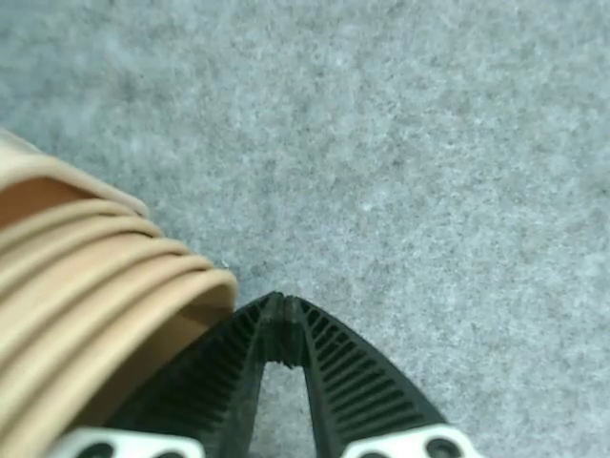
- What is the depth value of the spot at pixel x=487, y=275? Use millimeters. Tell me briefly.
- It's roughly 146 mm from the lens.
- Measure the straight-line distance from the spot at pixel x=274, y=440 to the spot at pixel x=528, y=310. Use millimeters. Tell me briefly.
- 94 mm
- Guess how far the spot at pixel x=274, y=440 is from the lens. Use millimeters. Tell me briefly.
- Somewhere near 133 mm.
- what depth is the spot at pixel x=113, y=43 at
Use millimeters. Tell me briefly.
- It's roughly 138 mm from the lens.
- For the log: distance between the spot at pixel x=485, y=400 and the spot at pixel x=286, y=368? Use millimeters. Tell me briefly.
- ~66 mm
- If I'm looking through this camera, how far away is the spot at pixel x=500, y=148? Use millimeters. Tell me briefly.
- I'd say 150 mm.
